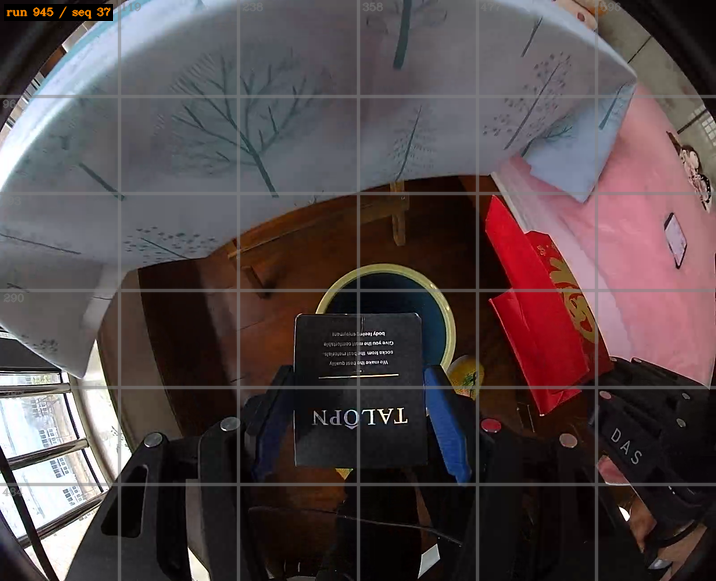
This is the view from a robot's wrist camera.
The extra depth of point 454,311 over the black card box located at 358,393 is 60.2cm.
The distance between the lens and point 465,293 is 72.2cm.
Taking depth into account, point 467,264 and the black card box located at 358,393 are 71.3cm apart.
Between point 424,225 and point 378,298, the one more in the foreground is point 378,298.
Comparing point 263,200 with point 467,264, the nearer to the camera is point 263,200.
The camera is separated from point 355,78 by 10.7cm.
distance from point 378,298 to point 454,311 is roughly 24.3cm
